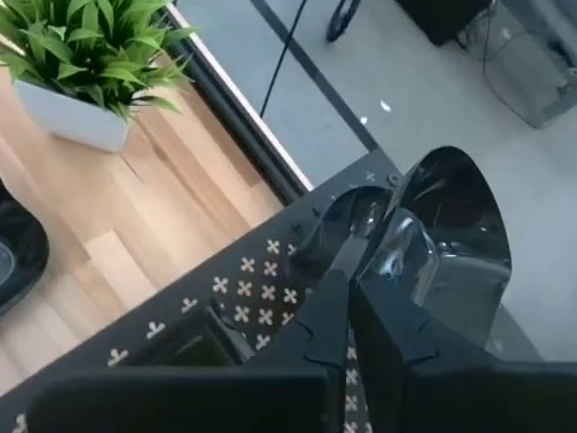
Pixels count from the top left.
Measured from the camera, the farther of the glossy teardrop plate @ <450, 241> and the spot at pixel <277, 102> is the spot at pixel <277, 102>.
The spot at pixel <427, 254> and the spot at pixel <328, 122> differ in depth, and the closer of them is the spot at pixel <427, 254>.
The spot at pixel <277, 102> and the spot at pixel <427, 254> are 1.5 metres apart.
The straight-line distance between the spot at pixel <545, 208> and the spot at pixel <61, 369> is 2.3 metres.
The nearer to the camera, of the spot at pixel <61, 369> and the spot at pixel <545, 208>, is the spot at pixel <61, 369>.
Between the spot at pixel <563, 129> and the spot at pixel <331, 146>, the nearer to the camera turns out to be the spot at pixel <331, 146>.
